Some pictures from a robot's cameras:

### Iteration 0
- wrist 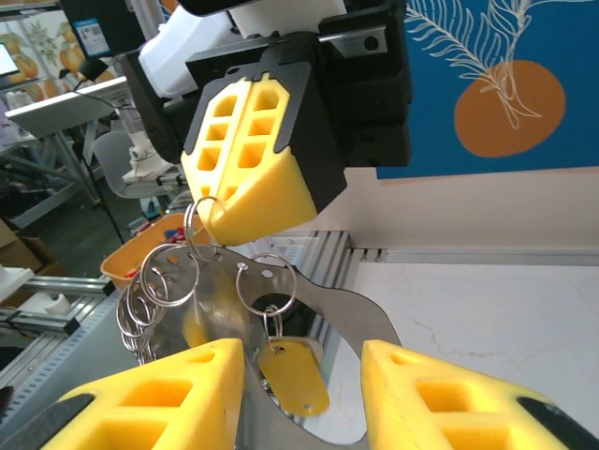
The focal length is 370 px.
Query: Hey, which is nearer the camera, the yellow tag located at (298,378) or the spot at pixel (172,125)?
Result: yellow tag located at (298,378)
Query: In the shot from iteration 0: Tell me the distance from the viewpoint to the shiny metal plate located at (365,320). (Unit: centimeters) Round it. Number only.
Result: 14
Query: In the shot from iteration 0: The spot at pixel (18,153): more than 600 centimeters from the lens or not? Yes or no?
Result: no

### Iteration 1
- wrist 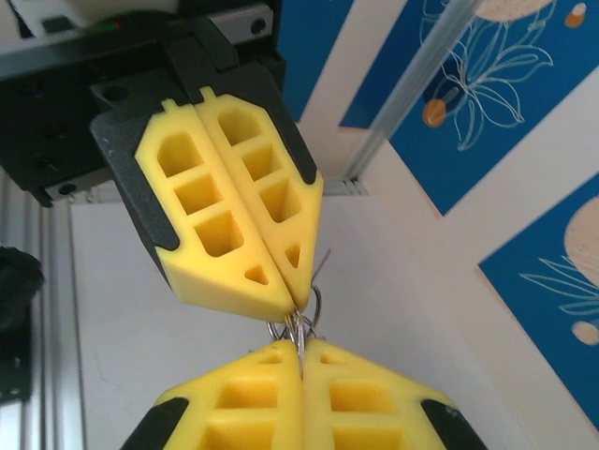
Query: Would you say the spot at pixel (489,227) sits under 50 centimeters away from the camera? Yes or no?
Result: no

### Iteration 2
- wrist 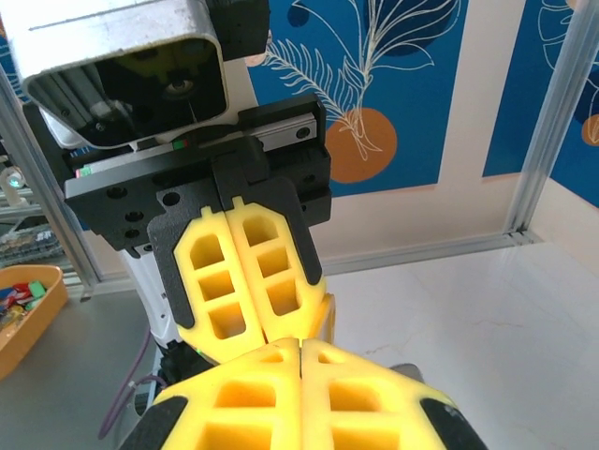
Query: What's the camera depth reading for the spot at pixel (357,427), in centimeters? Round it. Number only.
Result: 6
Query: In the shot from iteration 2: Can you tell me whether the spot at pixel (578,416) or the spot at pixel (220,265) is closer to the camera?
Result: spot at pixel (220,265)
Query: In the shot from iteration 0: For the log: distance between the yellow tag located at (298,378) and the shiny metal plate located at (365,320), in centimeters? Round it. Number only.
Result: 4
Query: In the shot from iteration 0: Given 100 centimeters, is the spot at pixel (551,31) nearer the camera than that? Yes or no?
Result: yes
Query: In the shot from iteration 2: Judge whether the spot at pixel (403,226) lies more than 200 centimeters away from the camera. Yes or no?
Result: no
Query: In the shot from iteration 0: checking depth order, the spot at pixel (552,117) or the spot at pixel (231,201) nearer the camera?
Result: spot at pixel (231,201)
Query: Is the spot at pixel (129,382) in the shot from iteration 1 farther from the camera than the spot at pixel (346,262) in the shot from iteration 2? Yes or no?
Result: no
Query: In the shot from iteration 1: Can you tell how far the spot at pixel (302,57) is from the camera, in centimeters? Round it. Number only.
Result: 69
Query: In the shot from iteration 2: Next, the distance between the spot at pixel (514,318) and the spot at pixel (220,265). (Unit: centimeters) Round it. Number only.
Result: 71
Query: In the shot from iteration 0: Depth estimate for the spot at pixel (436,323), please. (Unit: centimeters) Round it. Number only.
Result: 57
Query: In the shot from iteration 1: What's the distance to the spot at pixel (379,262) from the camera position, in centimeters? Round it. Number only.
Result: 83
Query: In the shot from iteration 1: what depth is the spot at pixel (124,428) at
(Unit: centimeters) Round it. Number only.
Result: 46
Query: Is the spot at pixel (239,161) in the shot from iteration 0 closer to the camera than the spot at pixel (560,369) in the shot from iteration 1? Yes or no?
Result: yes
